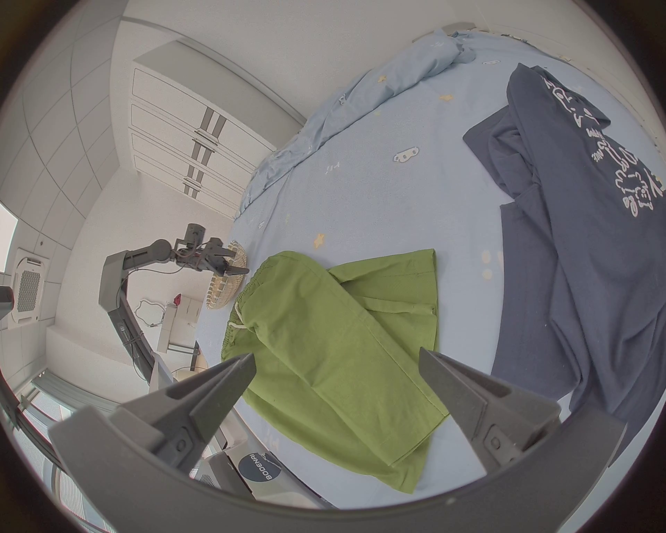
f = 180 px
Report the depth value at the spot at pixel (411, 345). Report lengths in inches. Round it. 7 in
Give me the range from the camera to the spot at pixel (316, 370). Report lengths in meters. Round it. 0.23 m
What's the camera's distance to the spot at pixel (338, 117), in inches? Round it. 21 in
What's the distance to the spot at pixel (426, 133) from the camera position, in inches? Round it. 10 in
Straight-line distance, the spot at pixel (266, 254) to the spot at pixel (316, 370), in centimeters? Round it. 40 cm
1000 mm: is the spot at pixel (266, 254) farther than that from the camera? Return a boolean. false
